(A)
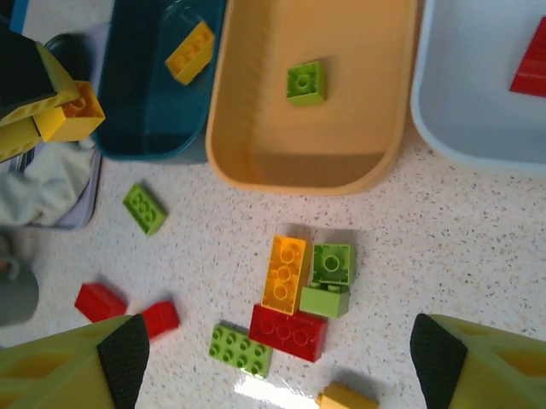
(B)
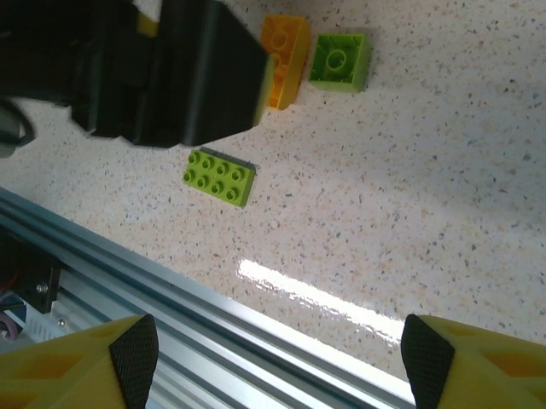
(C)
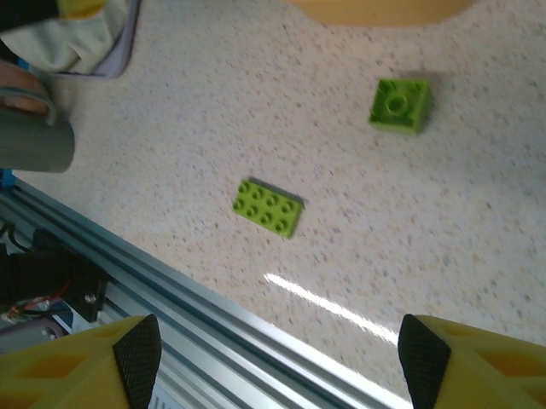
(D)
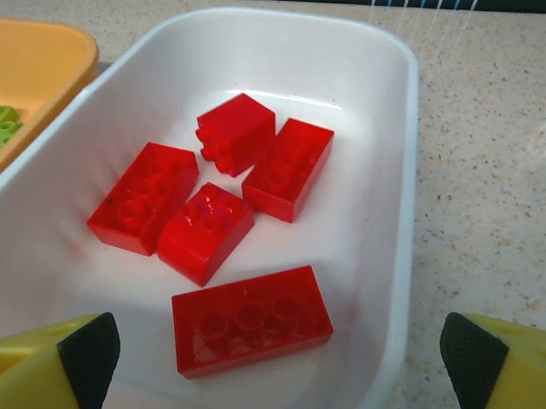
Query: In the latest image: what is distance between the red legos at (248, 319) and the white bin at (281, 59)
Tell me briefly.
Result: approx 17.4 cm
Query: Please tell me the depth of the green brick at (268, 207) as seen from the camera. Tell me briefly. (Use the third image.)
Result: Approximately 28.4 cm.
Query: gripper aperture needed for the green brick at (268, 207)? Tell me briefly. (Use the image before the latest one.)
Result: My estimate is 3.2 cm.
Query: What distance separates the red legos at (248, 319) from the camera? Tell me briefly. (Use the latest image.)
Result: I'd estimate 13.9 cm.
